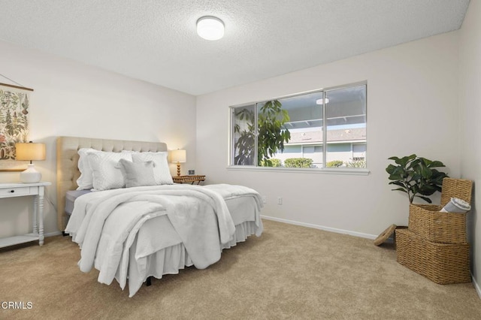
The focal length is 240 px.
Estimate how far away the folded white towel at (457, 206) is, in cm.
195.7
